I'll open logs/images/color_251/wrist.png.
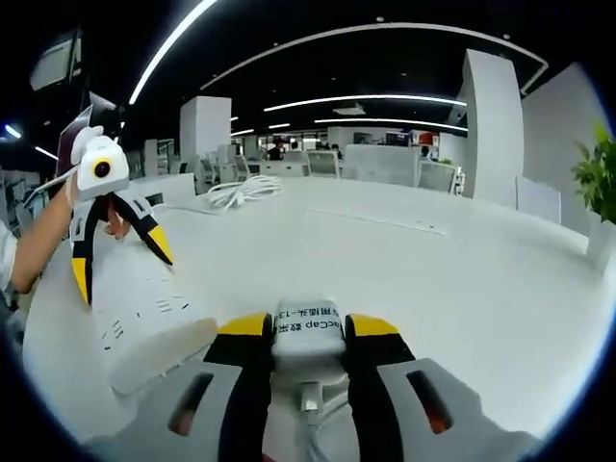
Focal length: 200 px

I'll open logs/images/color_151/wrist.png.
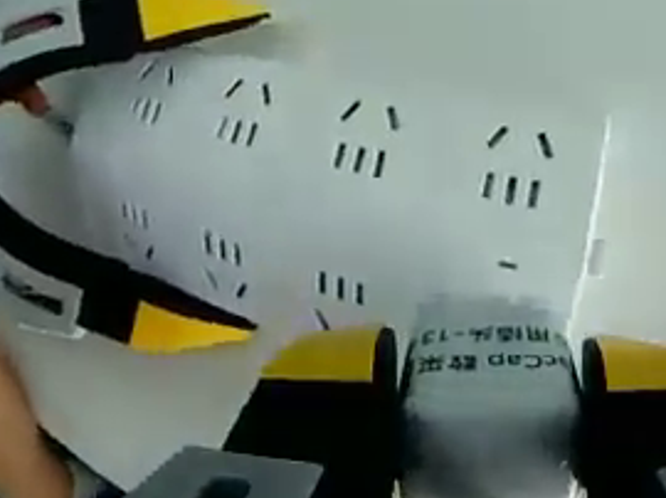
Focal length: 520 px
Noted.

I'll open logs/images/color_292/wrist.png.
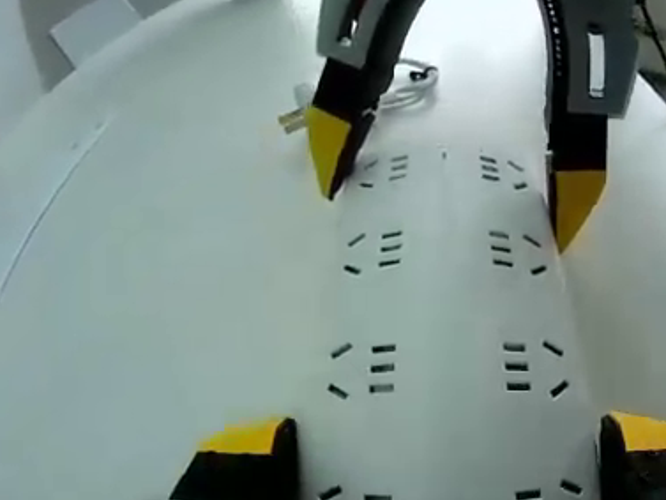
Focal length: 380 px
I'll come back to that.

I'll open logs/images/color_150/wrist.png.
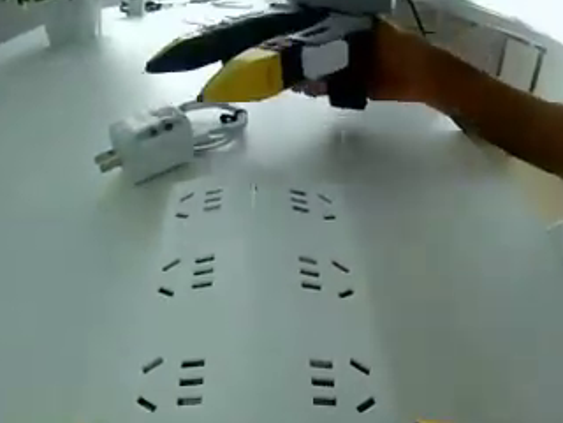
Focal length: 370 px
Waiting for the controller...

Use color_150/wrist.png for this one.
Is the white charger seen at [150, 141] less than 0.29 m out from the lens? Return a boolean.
True
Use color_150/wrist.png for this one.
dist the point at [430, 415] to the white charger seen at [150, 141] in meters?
About 0.212 m.
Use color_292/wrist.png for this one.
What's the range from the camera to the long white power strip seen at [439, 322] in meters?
0.111 m from the camera.
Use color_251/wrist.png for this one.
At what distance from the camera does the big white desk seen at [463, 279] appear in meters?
The camera is 0.173 m from the big white desk seen at [463, 279].
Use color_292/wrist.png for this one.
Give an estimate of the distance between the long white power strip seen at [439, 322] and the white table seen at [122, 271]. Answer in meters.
Around 0.187 m.
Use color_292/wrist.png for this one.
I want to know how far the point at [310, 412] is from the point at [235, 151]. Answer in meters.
Roughly 0.199 m.
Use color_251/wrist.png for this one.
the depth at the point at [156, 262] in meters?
That's 0.158 m.
